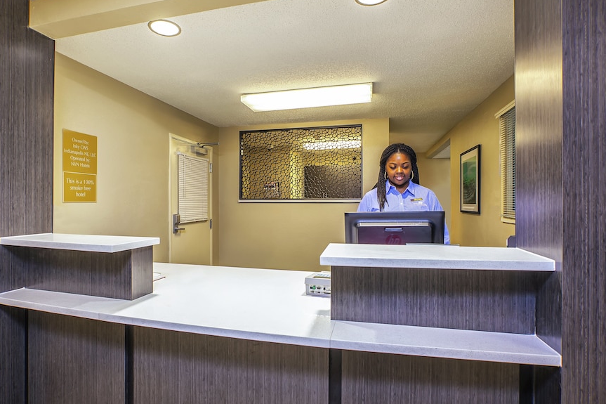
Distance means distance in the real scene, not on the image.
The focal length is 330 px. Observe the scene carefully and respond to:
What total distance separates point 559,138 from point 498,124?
2536mm

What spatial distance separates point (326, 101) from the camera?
128 inches

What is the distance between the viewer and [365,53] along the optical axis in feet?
8.01

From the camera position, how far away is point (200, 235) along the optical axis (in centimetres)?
427

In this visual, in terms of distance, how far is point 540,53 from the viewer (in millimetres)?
1115

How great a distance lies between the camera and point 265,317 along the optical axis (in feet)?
4.27

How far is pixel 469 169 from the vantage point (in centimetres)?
418

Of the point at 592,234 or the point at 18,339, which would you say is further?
the point at 18,339

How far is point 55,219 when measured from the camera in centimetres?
222

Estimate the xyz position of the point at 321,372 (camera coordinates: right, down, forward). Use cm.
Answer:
(7, 68, 133)

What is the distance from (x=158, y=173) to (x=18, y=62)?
1784 millimetres

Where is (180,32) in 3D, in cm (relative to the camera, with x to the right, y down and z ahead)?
(-78, -108, 210)

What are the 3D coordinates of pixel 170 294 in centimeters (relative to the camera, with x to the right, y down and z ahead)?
(-66, 46, 162)

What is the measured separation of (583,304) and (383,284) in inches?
21.8

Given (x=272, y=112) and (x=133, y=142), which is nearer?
(x=133, y=142)

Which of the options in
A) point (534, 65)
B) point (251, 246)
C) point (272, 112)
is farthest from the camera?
point (251, 246)

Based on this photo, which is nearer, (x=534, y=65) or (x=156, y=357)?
(x=534, y=65)

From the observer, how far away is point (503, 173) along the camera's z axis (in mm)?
3114

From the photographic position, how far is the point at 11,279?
5.46 feet

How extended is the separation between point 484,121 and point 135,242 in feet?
11.7

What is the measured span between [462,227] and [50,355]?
458 cm

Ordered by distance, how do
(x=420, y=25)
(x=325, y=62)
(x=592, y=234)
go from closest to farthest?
(x=592, y=234), (x=420, y=25), (x=325, y=62)

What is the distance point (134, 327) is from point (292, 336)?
34.6 inches
